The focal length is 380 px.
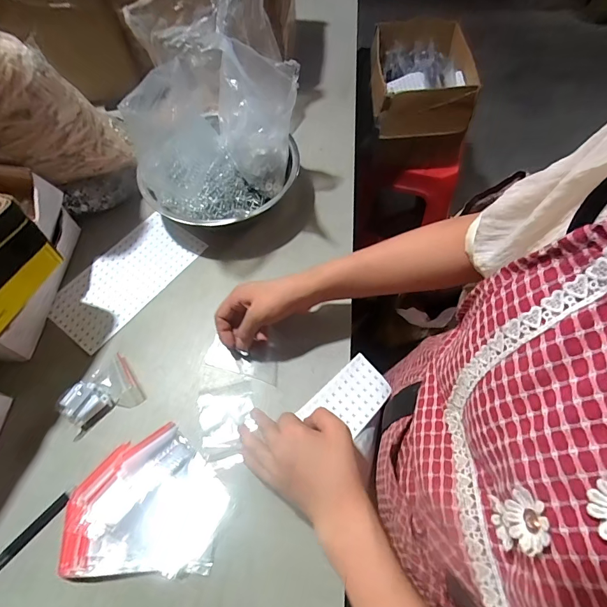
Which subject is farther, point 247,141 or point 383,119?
point 383,119

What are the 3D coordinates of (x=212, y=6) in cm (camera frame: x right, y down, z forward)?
(-15.1, -49.2, 62.3)

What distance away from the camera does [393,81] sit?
41.77 inches

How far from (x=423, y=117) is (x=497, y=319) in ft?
2.979

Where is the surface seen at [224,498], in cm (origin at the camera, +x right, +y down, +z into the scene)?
(-8.9, 22.0, 42.6)

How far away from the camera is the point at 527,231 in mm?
286

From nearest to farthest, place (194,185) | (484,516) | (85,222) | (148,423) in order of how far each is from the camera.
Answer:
(484,516) → (148,423) → (194,185) → (85,222)

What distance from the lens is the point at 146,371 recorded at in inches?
19.87

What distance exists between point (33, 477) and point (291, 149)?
1.883 feet

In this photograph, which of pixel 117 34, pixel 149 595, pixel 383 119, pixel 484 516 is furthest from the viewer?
pixel 383 119

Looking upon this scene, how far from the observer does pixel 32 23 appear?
2.276 feet

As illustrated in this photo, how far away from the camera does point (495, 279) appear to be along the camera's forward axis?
9.61 inches

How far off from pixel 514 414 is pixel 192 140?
0.537 m

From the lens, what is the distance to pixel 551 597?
17.5cm

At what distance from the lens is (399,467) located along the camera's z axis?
0.358 meters

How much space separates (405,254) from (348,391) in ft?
0.599

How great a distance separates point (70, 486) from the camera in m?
0.434

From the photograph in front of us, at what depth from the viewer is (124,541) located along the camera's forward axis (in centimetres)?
39.4

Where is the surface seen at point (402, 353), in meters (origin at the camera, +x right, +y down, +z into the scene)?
(0.338, 0.170, 1.281)

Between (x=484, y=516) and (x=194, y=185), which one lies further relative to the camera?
(x=194, y=185)

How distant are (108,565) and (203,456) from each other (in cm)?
13.3

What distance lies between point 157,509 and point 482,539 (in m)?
0.332

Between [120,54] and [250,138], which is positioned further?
[120,54]
